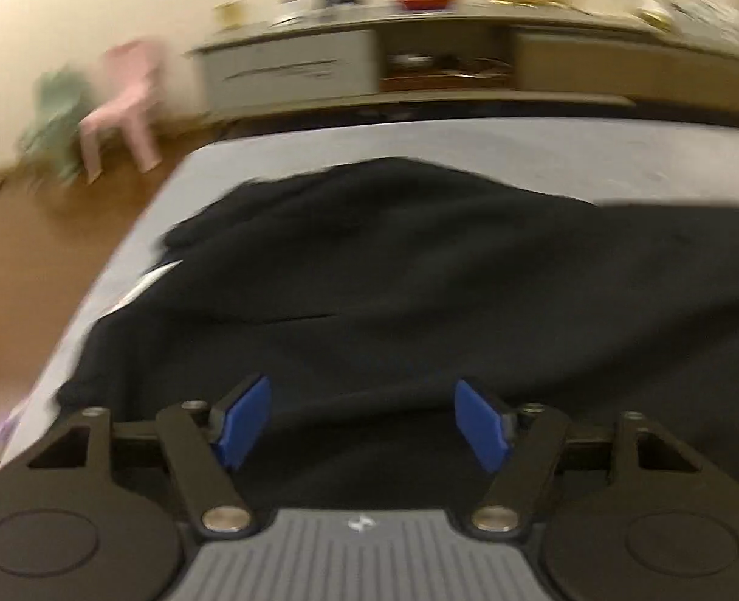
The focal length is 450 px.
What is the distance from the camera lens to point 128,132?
5.115ft

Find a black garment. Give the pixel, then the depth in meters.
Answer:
(419,280), 0.286 meters

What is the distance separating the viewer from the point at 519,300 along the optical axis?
0.874 ft

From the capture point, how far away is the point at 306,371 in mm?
257

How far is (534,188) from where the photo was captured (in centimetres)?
39.3

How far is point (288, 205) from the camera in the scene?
0.33 meters

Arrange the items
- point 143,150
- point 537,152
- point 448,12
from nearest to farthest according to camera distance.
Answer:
point 537,152 < point 448,12 < point 143,150

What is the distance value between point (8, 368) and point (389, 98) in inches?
55.77

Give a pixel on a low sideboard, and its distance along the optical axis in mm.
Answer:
(482, 51), 1467 mm

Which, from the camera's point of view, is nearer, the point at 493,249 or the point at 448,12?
the point at 493,249

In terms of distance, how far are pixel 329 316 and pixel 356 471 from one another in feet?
0.35

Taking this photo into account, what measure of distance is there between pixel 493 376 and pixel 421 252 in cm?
10.6

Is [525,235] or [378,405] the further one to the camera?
[525,235]

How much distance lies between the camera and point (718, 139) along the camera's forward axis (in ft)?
1.49

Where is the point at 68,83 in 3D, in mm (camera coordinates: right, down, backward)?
(-1403, -994, -1606)

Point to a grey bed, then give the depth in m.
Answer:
(482, 141), 0.475 m

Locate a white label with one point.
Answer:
(158, 275)

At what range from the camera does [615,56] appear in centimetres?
122.0

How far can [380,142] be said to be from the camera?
49.4 cm

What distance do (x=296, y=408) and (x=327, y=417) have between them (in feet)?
0.06

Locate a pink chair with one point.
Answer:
(128, 106)

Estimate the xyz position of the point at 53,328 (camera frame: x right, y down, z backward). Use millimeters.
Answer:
(-825, 83, -985)
